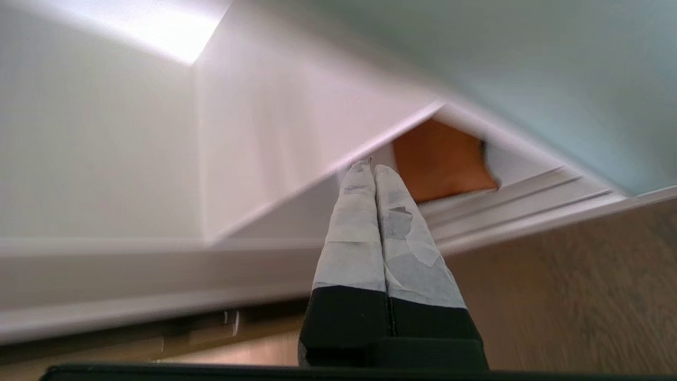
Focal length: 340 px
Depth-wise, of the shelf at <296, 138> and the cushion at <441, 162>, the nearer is the shelf.
